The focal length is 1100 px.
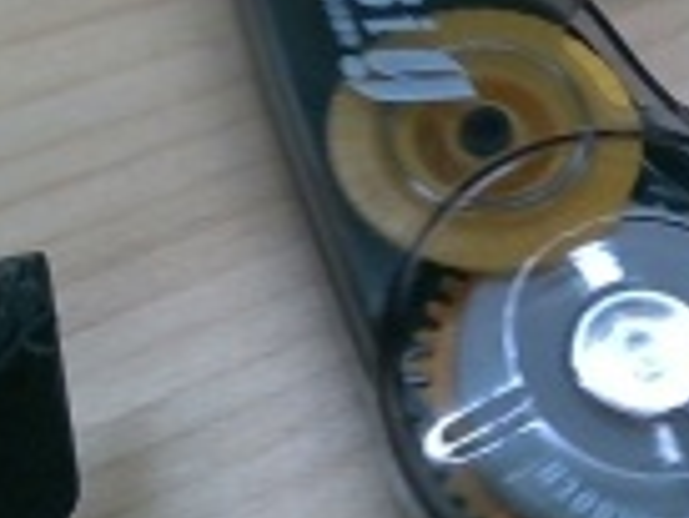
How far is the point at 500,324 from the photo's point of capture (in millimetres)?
98

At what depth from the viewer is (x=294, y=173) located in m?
0.116

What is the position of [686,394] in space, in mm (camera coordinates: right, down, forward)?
(31, 12, 94)

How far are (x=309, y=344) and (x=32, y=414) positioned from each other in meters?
0.036

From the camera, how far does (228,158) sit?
123mm

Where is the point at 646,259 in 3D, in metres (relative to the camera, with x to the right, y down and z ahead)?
(0.029, 0.000, 0.101)

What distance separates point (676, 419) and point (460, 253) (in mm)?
25

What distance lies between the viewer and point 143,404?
0.111 meters

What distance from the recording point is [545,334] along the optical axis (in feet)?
0.318

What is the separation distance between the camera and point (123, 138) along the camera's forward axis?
0.409 ft

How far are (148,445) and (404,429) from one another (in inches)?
1.06

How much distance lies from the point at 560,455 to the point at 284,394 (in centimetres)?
3.1

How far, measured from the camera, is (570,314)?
9.8 cm

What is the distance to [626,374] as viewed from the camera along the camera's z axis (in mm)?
95

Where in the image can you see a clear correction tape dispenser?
(560, 329)
